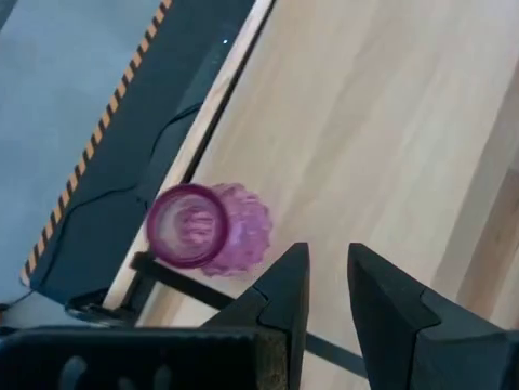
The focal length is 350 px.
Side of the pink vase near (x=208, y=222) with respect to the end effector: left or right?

Pretty sure it's left.

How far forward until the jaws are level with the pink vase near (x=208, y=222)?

4.4 centimeters along the approach axis.

